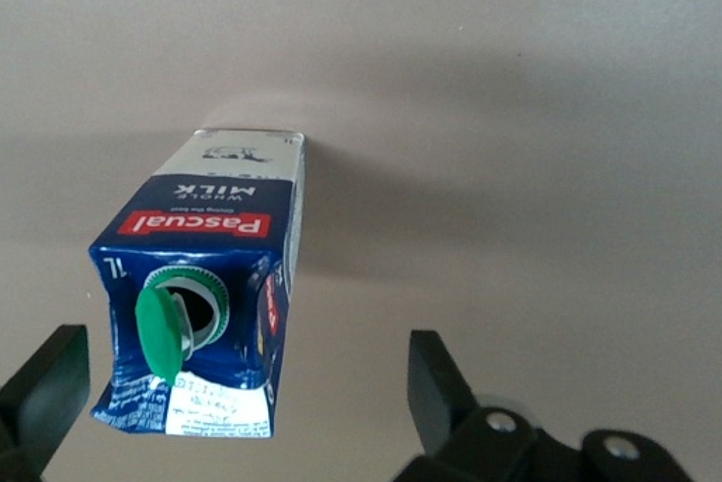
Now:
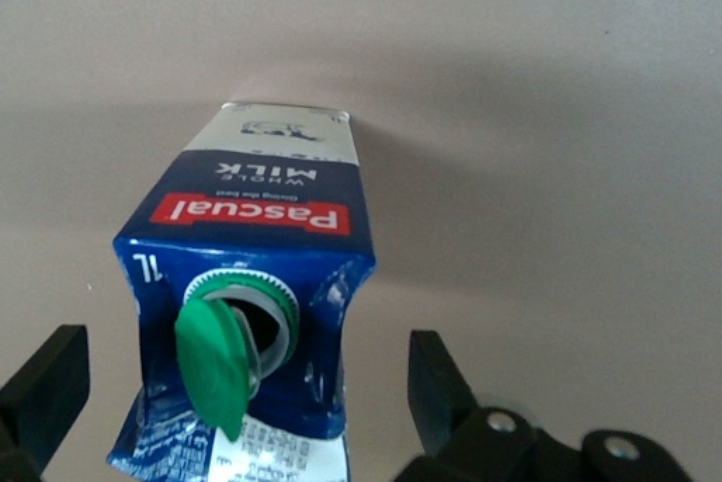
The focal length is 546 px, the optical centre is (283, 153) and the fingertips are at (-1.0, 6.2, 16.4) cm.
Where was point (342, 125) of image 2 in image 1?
[292, 146]
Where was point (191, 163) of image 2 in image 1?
[156, 185]
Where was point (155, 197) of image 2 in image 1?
[124, 214]
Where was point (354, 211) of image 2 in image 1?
[276, 219]
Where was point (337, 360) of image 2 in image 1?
[254, 330]
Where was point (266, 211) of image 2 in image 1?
[206, 222]
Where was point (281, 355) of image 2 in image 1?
[214, 328]
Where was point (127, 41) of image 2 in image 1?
[109, 80]
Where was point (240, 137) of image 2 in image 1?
[201, 161]
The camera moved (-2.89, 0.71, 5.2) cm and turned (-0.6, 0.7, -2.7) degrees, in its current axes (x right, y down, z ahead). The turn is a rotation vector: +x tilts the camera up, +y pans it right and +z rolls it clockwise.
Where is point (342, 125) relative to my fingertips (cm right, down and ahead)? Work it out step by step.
Same point in image 1: (292, 146)
Lens distortion: small
Corrected for the turn = (292, 146) rotated by (0.6, -0.7, 2.7) degrees = (286, 141)
Shift in x = 286 - 342 = -56 px
Pixels from centre = 286 - 283 = 3 px
Depth = (focal length × move right - pixels from centre × move ahead) / shift = (546 × (-2.89) - 3 × 5.2) / (-56) = (-1577.94 - 15.6) / (-56) = -1593.54 / (-56) = 28.5 cm
Right of the camera = (x - centre x) × depth / focal length = (342 - 283) × 28.5 / 546 = 3.1 cm
Down from the camera = (y - centre y) × depth / focal length = (125 - 153) × 28.5 / 546 = -1.5 cm
From the fingertips = (right, down, depth) - fingertips = (3.1, -1.5, 28.5) - (-1.0, 6.2, 16.4) = (4.1, -7.7, 12.1) cm
If I closed now, would that point be between the fingertips? no
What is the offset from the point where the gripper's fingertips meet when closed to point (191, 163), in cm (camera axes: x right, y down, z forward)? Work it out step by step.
Same point in image 1: (156, 185)
Lens distortion: small
Corrected for the turn = (156, 185) rotated by (0.6, -0.7, 2.7) degrees = (148, 173)
Shift in x = 148 - 191 = -43 px
Pixels from centre = 148 - 283 = -135 px
Depth = (focal length × move right - pixels from centre × move ahead) / shift = (546 × (-2.89) - (-135) × 5.2) / (-43) = (-1577.94 - (-702)) / (-43) = -875.94 / (-43) = 20.4 cm
Right of the camera = (x - centre x) × depth / focal length = (191 - 283) × 20.4 / 546 = -3.4 cm
Down from the camera = (y - centre y) × depth / focal length = (163 - 153) × 20.4 / 546 = 0.4 cm
From the fingertips = (right, down, depth) - fingertips = (-3.4, 0.4, 20.4) - (-1.0, 6.2, 16.4) = (-2.4, -5.8, 4.0) cm
If I closed now, would that point be between the fingertips? no
